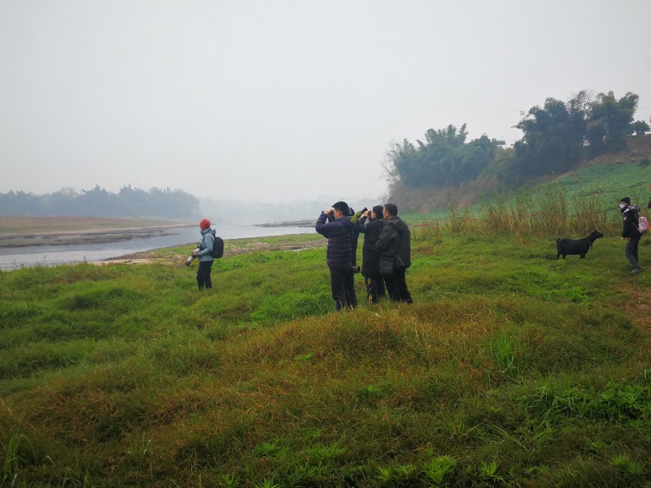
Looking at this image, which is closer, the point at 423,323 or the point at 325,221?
the point at 423,323

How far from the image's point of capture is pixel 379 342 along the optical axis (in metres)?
5.17

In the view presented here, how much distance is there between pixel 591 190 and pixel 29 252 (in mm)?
43926

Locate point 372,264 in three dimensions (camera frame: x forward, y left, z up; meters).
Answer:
(7.37, -0.88, -0.39)

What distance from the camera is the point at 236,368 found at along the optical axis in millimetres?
4980

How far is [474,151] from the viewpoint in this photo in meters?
54.7

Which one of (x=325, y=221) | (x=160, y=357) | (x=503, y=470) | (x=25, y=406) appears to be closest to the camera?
(x=503, y=470)

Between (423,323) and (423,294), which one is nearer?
(423,323)

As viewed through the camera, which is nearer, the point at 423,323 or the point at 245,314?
the point at 423,323

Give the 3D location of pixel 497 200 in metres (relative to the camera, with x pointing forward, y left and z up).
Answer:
(16.94, -7.40, 1.85)

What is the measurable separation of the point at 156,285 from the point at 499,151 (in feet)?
172

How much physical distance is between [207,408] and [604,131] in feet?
164

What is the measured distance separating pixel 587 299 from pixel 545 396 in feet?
15.8

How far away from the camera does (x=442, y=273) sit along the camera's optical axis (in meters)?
9.98

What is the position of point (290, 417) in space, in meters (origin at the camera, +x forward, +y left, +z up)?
(3.73, 0.33, -1.65)

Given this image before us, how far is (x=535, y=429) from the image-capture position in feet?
10.7

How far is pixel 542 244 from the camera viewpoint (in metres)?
13.4

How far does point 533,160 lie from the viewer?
44.9 m

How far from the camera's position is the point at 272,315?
317 inches

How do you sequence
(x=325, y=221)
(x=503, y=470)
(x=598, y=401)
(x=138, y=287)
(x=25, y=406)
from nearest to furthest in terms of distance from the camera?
1. (x=503, y=470)
2. (x=598, y=401)
3. (x=25, y=406)
4. (x=325, y=221)
5. (x=138, y=287)

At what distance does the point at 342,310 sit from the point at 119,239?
4454cm

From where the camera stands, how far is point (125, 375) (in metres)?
4.83

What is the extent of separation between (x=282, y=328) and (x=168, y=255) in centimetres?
1881
